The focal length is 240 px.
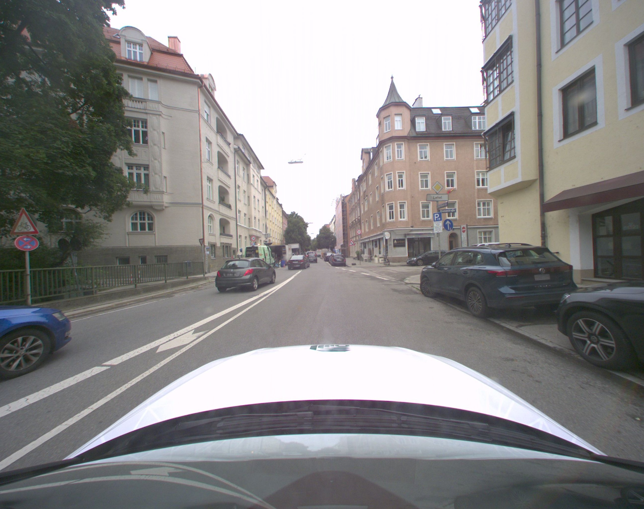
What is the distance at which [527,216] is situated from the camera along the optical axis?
1022 centimetres

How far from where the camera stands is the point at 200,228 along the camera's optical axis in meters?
22.9

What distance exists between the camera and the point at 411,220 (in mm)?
27378

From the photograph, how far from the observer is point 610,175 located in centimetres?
725

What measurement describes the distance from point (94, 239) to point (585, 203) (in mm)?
22141

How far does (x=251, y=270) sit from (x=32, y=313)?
22.8ft

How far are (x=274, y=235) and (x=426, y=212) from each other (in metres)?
43.1

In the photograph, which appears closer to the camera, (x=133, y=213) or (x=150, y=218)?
(x=133, y=213)

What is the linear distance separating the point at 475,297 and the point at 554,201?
560 centimetres

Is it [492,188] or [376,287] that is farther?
[492,188]

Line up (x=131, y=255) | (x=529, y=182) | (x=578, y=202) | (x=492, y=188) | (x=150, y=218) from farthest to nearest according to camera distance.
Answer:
(x=150, y=218)
(x=131, y=255)
(x=492, y=188)
(x=529, y=182)
(x=578, y=202)

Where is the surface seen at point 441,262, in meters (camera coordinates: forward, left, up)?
(7.62, -3.63, -0.28)

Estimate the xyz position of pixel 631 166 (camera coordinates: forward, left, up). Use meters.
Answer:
(6.77, -8.56, 2.40)

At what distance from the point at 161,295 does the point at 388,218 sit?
23.1 meters

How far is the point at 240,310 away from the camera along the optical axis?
22.2ft

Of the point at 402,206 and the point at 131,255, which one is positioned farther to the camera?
the point at 402,206

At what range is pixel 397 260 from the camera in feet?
89.9

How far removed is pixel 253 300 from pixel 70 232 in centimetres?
1149

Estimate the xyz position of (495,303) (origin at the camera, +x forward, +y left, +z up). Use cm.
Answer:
(505, -354, -103)

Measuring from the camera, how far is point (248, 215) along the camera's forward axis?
128 ft

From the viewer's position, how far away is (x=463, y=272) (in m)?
6.13

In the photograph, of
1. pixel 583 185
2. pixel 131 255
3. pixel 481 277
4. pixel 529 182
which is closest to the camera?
pixel 481 277

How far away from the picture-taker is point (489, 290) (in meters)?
5.22
